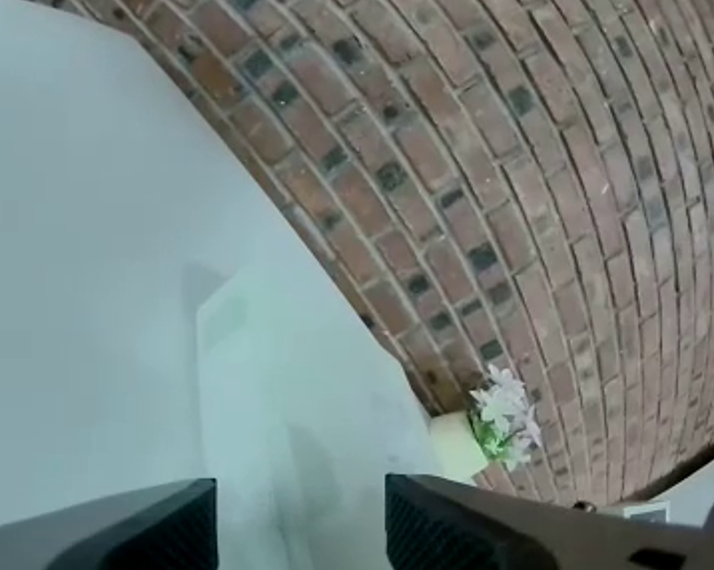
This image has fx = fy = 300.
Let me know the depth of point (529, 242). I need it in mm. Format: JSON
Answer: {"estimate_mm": 491}
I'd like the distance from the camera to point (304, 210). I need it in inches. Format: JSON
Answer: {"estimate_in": 19.0}
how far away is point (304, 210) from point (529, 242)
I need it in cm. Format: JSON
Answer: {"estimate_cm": 37.9}
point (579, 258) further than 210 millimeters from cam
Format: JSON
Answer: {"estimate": true}
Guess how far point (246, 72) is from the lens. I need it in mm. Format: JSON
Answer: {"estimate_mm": 406}
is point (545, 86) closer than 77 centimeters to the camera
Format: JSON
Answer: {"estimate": true}
